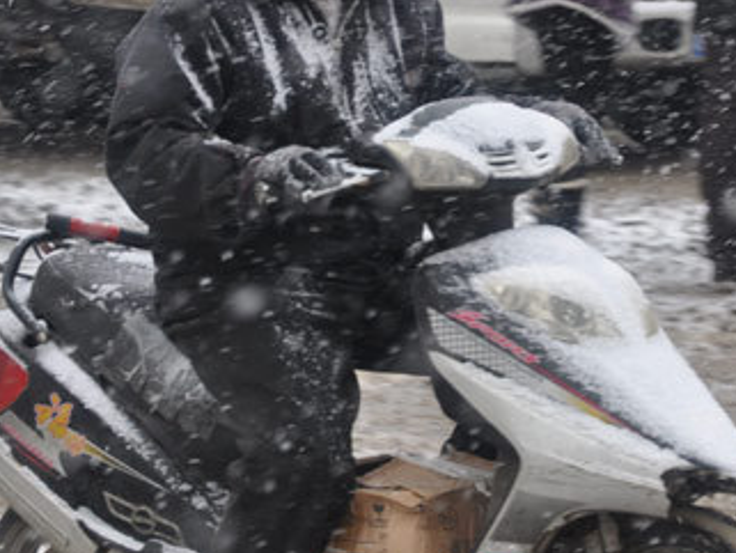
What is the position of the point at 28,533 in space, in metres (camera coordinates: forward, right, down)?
(10.05, -0.62, 0.47)

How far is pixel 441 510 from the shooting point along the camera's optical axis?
9.06m

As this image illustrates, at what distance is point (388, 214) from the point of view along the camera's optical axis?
28.3ft

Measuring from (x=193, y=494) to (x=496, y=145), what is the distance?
109cm

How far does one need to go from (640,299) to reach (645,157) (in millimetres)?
17398

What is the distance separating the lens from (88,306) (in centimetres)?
961

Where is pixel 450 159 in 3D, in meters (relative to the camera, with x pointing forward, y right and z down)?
(8.42, 0.13, -0.18)

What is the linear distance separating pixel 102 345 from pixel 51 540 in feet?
1.23

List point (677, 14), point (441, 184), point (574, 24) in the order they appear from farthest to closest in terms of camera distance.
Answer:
point (677, 14)
point (574, 24)
point (441, 184)

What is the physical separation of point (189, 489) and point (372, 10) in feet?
2.88

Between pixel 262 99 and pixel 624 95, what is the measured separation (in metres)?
16.0

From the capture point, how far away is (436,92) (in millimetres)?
9489

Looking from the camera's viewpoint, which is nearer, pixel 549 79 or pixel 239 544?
pixel 239 544

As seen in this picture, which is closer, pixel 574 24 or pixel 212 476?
pixel 212 476

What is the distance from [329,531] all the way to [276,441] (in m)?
0.31

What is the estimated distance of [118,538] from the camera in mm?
9430

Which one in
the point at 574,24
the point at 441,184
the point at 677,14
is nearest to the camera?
the point at 441,184

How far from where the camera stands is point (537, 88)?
2271 cm

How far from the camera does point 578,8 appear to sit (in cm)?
1768

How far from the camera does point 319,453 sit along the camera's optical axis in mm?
8887

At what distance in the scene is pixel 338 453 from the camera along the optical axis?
29.5 ft

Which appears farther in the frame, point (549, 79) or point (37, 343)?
point (549, 79)

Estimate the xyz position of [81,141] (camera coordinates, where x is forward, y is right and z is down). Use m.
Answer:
(27.69, -1.45, -0.69)
